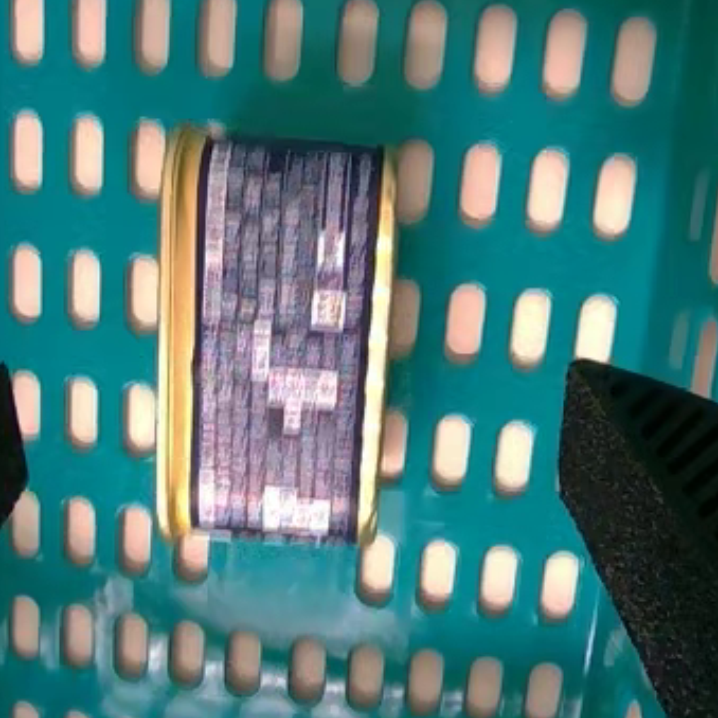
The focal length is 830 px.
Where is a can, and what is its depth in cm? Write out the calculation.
Location: (282, 337)
Opposite edges: (257, 536), (285, 143)
Size in the image = sqrt((285 - 257)**2 + (536 - 143)**2) = 394 px
Real size ~ 9.1 cm
Depth = focal length * real size / size in the image = 830 * 9.1 / 394 = 19.2 cm
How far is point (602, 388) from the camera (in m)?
0.12
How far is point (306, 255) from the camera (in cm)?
18.1
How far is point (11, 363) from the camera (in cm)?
24.9
